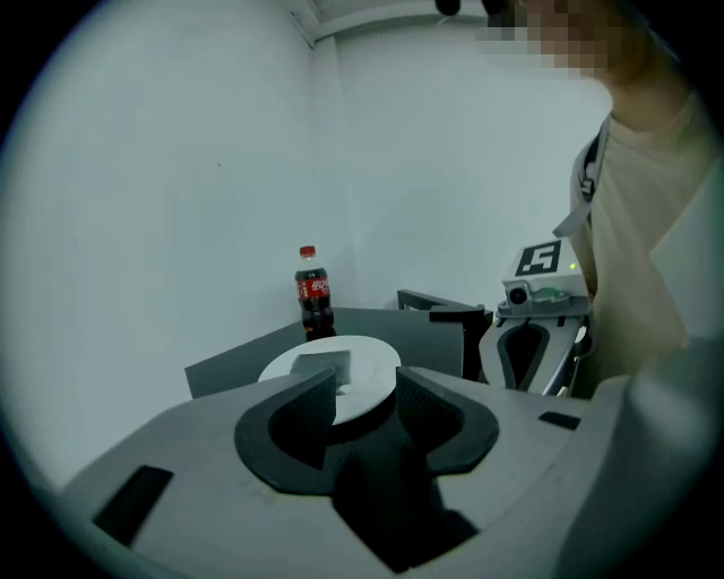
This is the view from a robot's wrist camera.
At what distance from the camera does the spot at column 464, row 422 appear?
~2 inches
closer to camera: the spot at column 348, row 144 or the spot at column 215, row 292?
The spot at column 215, row 292
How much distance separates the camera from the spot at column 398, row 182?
~23 inches
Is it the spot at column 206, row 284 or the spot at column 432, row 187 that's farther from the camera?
The spot at column 432, row 187
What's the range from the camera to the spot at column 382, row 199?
~24 inches
